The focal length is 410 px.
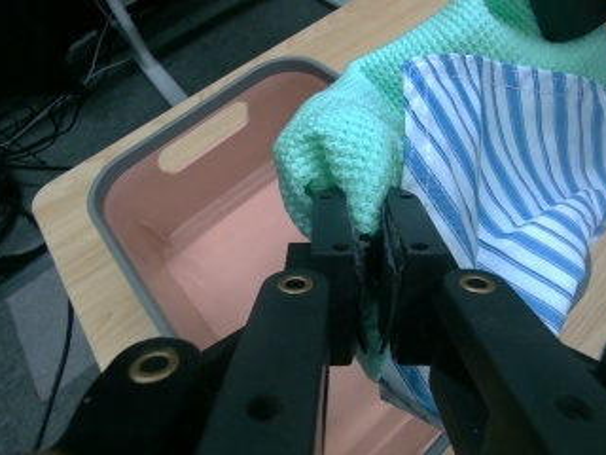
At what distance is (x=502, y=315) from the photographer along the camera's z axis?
0.208 feet

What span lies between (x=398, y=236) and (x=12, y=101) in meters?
2.11

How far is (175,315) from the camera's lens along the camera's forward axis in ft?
0.80

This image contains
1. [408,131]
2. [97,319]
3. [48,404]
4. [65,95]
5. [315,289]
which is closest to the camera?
[315,289]

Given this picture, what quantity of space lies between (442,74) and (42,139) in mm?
1810

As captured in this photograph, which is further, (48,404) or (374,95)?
(48,404)

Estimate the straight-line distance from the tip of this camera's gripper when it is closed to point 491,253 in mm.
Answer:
39

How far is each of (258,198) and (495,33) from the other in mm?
258

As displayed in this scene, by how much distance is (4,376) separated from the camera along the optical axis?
1152 millimetres

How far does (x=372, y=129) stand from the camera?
10.4 centimetres

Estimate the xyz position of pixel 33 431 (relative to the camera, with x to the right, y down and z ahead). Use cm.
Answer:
(-66.0, 50.0, 105.4)

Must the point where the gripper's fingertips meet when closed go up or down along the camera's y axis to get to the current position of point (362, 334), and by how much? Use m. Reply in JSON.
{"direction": "down", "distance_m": 0.023}

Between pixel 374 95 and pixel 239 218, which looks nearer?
pixel 374 95

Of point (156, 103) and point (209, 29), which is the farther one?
point (209, 29)

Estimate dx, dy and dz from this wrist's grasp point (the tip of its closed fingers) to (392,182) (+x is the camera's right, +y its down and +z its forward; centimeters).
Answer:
(0.6, -1.4, -0.1)

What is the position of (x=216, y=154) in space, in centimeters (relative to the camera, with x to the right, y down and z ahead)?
(-6.9, -6.0, 34.2)

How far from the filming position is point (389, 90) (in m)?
0.12

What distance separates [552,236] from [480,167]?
2.9cm

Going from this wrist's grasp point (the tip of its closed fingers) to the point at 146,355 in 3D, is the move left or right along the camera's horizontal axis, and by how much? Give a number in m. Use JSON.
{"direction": "left", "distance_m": 0.042}

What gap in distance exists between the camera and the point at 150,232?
1.101 feet

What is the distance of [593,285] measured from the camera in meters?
0.27

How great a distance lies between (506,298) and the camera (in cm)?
6.8

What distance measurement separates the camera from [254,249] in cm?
33.7

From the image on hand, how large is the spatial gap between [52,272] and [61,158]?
457 millimetres

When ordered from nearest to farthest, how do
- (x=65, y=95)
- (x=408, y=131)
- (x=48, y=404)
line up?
(x=408, y=131)
(x=48, y=404)
(x=65, y=95)

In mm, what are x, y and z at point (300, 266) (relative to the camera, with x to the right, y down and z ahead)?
(0, 8, 85)

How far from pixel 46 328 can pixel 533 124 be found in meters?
1.37
